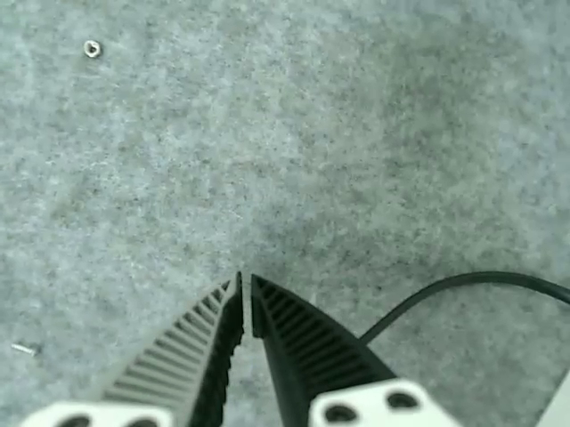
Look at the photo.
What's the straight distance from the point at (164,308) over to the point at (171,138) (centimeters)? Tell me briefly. The 3D distance between the point at (164,308) and the point at (171,138) comes to 6.1 centimeters.
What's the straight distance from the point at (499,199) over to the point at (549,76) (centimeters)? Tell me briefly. The 3D distance between the point at (499,199) and the point at (549,76) comes to 5.4 centimeters.
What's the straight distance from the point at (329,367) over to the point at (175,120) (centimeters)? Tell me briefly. The 3D distance between the point at (329,367) and the point at (175,120) comes to 10.1 centimeters.
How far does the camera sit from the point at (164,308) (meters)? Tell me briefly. Relative to the camera, the point at (164,308) sits at a depth of 0.143 meters.
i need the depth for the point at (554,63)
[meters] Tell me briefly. The distance from the camera to the point at (554,63) is 0.159 meters.
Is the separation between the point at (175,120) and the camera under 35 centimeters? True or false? True.
